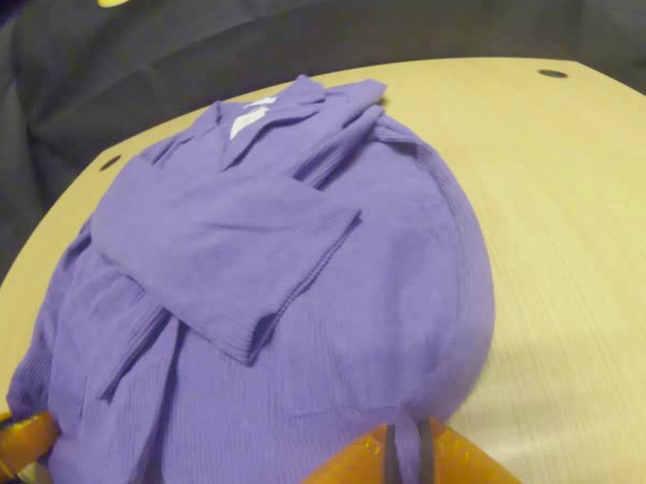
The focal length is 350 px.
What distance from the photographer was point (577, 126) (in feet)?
0.908

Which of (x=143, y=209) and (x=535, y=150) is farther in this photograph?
(x=143, y=209)

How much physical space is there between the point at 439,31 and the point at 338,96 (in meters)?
0.311

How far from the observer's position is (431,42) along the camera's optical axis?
0.551m

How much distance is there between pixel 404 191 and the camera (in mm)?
244

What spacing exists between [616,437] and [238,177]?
0.315 m

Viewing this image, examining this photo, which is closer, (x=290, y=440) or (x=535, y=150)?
(x=290, y=440)

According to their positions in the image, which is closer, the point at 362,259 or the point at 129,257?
the point at 362,259

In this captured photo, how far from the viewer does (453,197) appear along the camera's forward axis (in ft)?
0.724

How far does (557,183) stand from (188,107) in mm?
742

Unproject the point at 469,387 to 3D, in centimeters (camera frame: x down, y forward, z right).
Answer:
(7.3, 12.9, 6.2)

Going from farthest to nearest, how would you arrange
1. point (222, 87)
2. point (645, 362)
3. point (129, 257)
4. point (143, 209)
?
point (222, 87) > point (143, 209) > point (129, 257) > point (645, 362)

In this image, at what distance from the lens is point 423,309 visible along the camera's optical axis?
16.7 centimetres

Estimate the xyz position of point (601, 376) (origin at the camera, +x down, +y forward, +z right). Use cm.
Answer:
(6.8, 10.8, 12.5)

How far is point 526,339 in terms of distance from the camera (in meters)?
0.137

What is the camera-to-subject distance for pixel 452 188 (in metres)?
0.227

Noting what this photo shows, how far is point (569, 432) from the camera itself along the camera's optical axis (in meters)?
0.096

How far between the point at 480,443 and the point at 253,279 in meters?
0.154

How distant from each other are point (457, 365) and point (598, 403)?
71 millimetres

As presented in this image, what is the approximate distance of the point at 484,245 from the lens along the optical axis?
7.30 inches

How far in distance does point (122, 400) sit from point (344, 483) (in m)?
0.152

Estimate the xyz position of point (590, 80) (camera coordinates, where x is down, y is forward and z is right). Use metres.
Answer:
(-0.340, 0.395, 0.415)

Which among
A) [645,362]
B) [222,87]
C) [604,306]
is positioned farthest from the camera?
[222,87]
